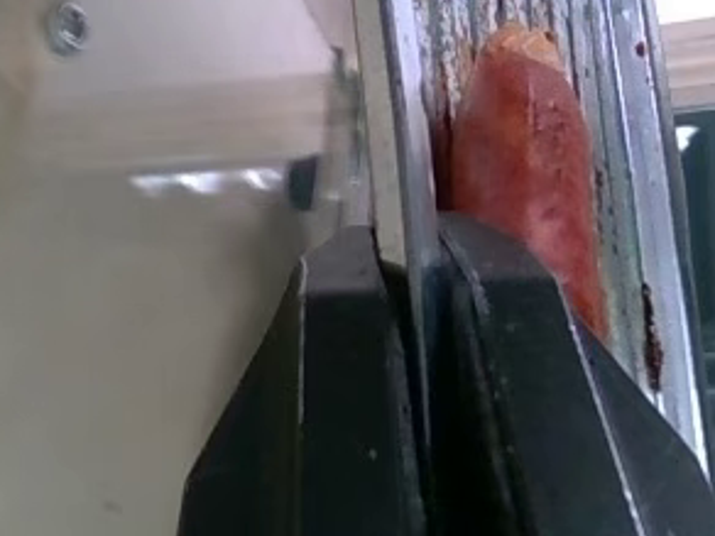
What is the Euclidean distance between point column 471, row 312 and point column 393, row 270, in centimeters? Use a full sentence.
Point column 471, row 312 and point column 393, row 270 are 0.9 cm apart.
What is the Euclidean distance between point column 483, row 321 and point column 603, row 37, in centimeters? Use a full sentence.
Point column 483, row 321 and point column 603, row 37 are 12.8 cm apart.
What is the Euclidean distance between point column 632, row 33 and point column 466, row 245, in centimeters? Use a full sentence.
Point column 632, row 33 and point column 466, row 245 are 13.3 cm apart.
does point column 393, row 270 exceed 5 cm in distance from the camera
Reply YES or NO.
YES.
